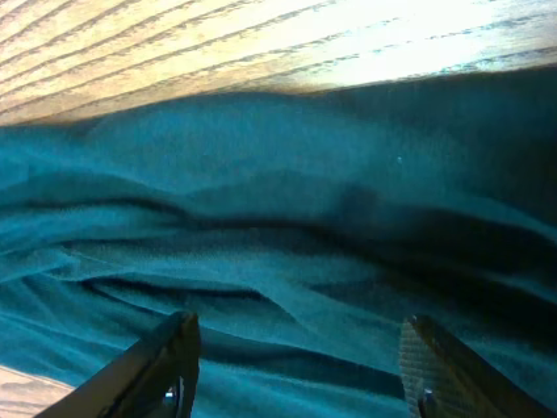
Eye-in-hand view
**Question:** For the dark garment @ (493, 201), what's the left/right correction for the gripper?
**Answer:** Right 2 inches

**Question:** Suppose you drive the end effector forward by 4 inches. Would you still come up short of the dark garment @ (493, 201)?
**Answer:** No

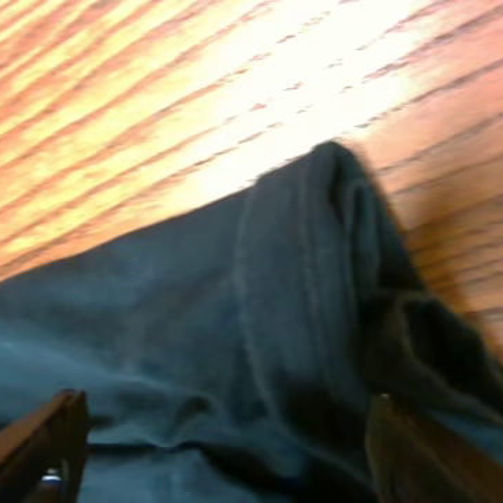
**Question:** Suppose you drive the end effector forward by 1 inch. Would you still come up short of the dark garment @ (232, 326)?
**Answer:** Yes

